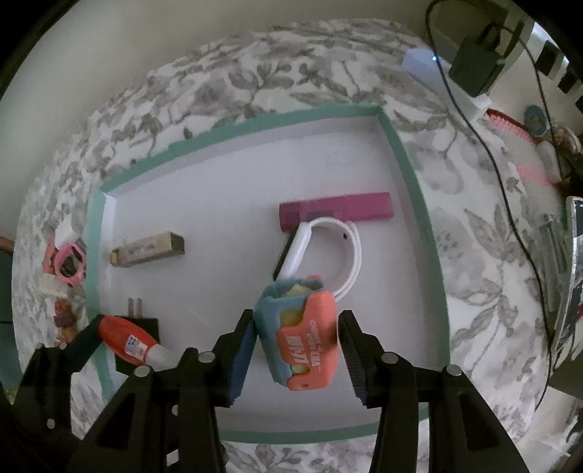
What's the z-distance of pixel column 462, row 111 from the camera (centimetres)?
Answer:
~15.8 cm
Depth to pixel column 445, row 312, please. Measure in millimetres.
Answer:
~113 mm
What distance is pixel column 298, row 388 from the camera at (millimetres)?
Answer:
~117 mm
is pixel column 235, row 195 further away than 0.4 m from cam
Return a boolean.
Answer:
False
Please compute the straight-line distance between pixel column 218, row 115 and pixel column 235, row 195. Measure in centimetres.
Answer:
~10.6 cm
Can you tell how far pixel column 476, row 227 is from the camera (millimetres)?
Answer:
~144 mm
